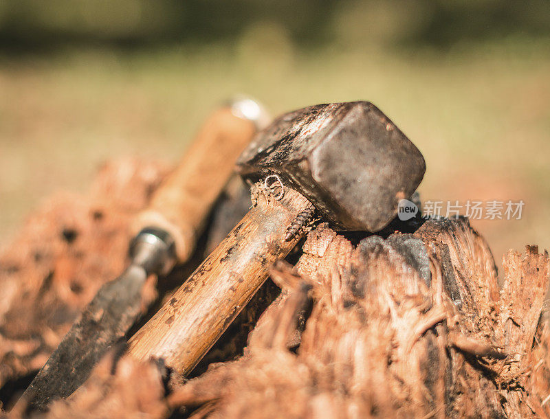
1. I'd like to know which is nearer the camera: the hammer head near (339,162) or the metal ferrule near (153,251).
It looks like the hammer head is nearer.
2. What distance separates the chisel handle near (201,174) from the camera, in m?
0.340 m, roughly.
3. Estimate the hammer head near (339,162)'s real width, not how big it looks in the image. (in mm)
I'd estimate 50 mm.
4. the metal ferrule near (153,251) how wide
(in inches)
Around 1.1 in across.
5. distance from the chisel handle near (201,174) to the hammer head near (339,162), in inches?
Looks like 6.1 in.
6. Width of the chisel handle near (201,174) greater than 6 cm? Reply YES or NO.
NO
